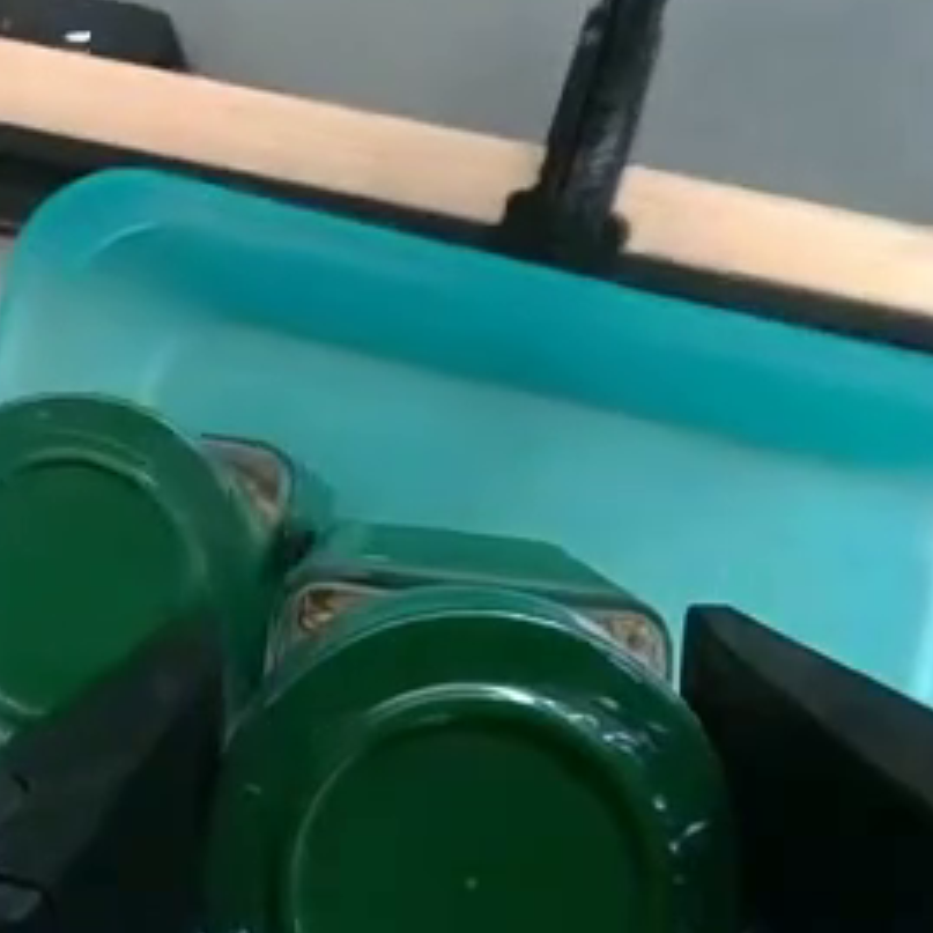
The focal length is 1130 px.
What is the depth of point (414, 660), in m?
0.082
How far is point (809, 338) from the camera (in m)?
0.196
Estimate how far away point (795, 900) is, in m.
0.083
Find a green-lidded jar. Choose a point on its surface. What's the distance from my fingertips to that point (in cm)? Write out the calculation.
Where the fingertips would meet: pixel (466, 661), depth ≈ 10.9 cm
Green-lidded jar: pixel (473, 913), depth ≈ 8.0 cm
Forward = object depth - fingertip depth = 8.0 - 10.9 = -2.9 cm
Right of the fingertips ≈ -0.2 cm
Down from the fingertips ≈ 1.3 cm
Total distance = √(forward² + right² + down²) = √((-2.9)² + (-0.2)² + 1.3²) = 3.2 cm
